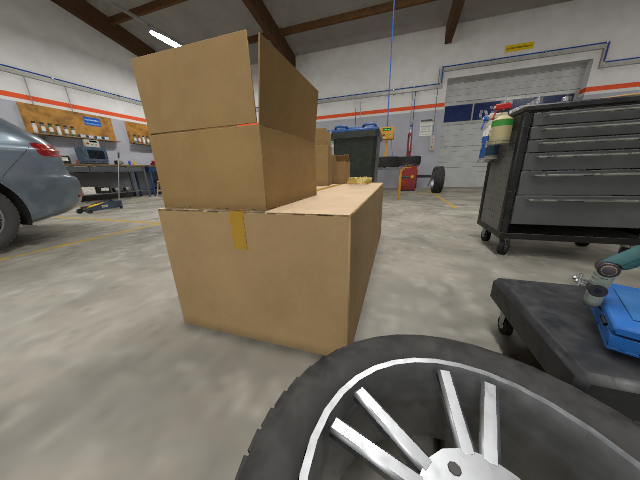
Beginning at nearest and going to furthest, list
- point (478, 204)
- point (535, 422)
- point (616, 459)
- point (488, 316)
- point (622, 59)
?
point (616, 459), point (535, 422), point (488, 316), point (478, 204), point (622, 59)

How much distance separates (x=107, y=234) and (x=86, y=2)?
7384 millimetres

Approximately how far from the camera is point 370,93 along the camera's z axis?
22.178 feet

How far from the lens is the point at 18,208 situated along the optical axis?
2.018 metres

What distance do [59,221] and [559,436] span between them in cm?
502.3

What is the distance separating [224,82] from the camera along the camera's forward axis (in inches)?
23.48

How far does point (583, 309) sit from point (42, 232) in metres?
4.363

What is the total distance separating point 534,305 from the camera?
63.7 centimetres

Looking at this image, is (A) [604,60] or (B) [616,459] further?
(A) [604,60]

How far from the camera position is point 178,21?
19.635 ft

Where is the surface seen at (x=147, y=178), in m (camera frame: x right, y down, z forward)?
(-5.585, -1.991, 7.295)

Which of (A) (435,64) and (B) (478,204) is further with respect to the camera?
(A) (435,64)

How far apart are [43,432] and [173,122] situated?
85.7cm

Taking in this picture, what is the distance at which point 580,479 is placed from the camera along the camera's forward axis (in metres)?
0.338

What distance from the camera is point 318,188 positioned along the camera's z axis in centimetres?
151.8

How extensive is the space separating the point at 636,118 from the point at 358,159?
6.019ft

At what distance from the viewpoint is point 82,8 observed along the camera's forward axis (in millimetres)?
5446

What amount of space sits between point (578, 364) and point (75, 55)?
9.515 m

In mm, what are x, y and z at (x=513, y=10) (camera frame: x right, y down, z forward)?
(4576, -5427, 5328)

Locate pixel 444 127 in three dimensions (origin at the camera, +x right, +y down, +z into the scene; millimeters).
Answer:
(3665, -3312, 6633)

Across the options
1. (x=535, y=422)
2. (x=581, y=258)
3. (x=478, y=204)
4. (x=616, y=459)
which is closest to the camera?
(x=616, y=459)

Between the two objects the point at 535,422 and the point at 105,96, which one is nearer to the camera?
the point at 535,422

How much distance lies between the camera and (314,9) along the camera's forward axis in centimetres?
549.3
